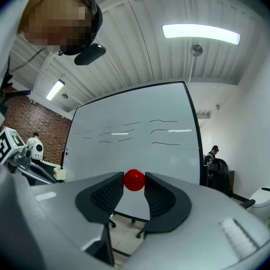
| range the round red magnet located at [134, 180] to the whiteboard located at [133, 143] (mm) | 320 |
| measured distance the spot at [185, 174] to the spot at [67, 149] (mm) | 910 |
| depth of the whiteboard located at [133, 143] (mm) | 420 |
| d_depth(the spot at [113, 151], the round red magnet located at [134, 180]) (mm) | 345 |
| the spot at [124, 63] → the spot at [113, 151] length (mm) | 1466 |
| the spot at [163, 103] to the spot at [176, 95] dist (mm) | 100 |
| depth excess of the spot at [95, 90] over the spot at [67, 149] (mm) | 1009 |
| camera range to the spot at [185, 174] (mm) | 294 |
